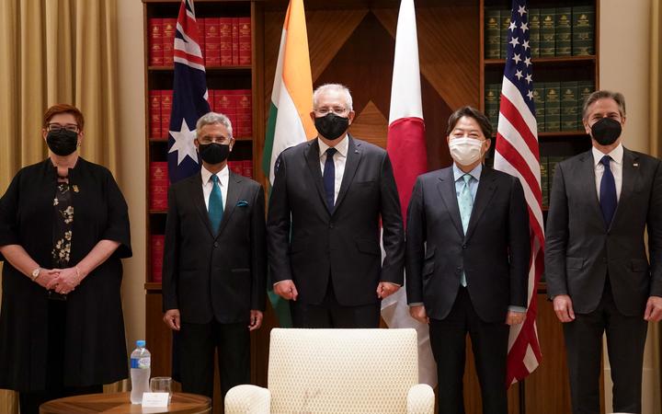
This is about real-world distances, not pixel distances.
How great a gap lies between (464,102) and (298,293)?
7.02 ft

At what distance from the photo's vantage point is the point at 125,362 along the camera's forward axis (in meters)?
3.98

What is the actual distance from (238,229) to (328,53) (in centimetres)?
189

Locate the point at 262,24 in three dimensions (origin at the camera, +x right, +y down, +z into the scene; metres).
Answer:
(-0.44, -1.19, 5.30)

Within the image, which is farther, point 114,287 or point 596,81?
point 596,81

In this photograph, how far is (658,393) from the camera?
16.4 feet

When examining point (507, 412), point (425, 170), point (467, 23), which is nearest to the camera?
point (507, 412)

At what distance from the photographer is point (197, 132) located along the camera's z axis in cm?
397

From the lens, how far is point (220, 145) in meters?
3.89

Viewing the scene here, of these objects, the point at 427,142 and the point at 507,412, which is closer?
the point at 507,412

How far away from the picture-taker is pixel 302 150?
3824mm

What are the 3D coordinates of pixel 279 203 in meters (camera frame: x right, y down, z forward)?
(-0.24, -0.01, 3.77)

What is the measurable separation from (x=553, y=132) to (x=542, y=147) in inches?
10.9

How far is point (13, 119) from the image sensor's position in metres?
5.08

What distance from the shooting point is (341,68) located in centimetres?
536

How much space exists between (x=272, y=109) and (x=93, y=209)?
1.29 metres

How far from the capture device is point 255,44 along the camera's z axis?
4.99 m

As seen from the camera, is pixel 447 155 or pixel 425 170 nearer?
pixel 425 170

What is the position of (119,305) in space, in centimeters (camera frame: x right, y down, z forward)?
(-103, 48, 396)

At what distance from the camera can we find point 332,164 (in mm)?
3777

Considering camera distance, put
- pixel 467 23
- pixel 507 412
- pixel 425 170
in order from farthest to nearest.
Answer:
1. pixel 467 23
2. pixel 425 170
3. pixel 507 412

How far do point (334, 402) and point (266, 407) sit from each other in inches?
10.1

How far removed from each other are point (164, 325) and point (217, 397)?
542 mm
